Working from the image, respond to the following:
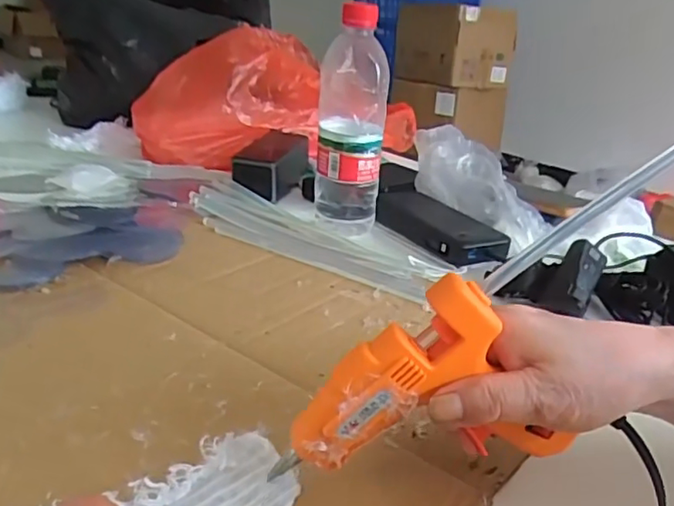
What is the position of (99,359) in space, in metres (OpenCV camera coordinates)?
(-0.153, 0.069, 0.403)

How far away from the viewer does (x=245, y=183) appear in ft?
2.294

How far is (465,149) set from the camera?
2.119 ft

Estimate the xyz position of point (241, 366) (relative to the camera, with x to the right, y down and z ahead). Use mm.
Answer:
(-62, 74, 399)

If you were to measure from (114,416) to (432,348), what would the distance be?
190 millimetres

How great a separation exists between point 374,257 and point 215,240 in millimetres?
156

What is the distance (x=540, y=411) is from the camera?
0.261 meters

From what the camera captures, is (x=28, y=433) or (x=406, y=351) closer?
(x=406, y=351)

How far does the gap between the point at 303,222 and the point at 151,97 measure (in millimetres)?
314

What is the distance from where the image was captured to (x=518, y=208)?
61.1cm

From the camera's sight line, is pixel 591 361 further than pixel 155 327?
No

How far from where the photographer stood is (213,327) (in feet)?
1.467

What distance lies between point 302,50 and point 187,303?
668 mm

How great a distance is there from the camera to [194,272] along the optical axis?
20.86 inches

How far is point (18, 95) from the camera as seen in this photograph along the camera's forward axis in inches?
40.36

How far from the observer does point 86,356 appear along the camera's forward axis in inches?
15.87

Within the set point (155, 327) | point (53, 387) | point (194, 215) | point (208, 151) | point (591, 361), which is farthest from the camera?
point (208, 151)

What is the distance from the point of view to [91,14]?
92.5 cm

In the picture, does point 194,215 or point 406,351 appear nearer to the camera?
point 406,351

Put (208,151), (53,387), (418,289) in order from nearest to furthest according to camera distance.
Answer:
1. (53,387)
2. (418,289)
3. (208,151)

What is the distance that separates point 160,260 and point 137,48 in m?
0.493

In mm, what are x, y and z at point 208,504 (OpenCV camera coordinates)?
(-60, 119, 287)

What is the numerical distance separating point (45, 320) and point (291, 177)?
40.1 centimetres
